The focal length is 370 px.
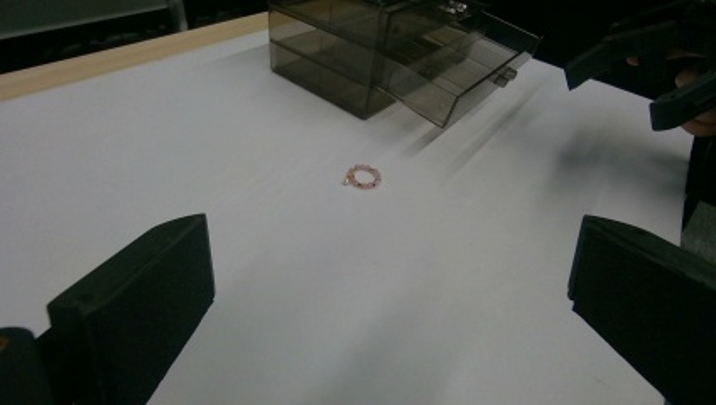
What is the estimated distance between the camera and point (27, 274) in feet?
0.674

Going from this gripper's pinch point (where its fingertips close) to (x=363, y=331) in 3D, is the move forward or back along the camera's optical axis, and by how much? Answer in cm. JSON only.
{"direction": "forward", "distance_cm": 9.5}

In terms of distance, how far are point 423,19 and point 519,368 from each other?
0.293 meters

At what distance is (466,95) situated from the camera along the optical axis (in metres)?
0.305

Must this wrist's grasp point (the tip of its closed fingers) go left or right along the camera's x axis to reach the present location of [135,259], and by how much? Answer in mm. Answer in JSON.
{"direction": "left", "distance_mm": 50}

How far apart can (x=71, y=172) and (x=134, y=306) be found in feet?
0.874

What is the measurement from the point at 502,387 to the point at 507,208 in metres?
0.145

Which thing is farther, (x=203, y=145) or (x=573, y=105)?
(x=573, y=105)

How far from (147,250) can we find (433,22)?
361 millimetres

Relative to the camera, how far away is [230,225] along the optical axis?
24.8 centimetres

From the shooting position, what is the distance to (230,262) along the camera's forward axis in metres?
0.228

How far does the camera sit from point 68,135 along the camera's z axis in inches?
11.38

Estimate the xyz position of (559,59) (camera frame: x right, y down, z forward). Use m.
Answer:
(0.333, -0.237, 0.602)

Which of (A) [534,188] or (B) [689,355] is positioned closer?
(B) [689,355]

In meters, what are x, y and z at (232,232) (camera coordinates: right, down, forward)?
(-0.084, 0.020, 0.244)

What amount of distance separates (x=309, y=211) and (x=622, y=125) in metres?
0.386

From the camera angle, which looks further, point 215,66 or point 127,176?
point 215,66

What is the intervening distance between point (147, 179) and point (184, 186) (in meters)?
0.028

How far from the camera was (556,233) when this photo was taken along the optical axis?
0.932 ft

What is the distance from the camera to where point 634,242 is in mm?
74

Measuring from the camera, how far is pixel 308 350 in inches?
7.73

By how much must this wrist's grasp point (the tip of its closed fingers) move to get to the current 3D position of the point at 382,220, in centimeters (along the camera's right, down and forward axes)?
(0.8, 0.5, 15.6)

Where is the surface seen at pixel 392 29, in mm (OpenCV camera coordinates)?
(28, -143, 302)

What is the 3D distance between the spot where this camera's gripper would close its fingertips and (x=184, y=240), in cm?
5.9

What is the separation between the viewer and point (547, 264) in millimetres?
262

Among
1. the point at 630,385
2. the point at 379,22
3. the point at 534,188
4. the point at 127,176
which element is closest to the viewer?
the point at 630,385

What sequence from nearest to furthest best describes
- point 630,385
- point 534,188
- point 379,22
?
point 630,385
point 379,22
point 534,188
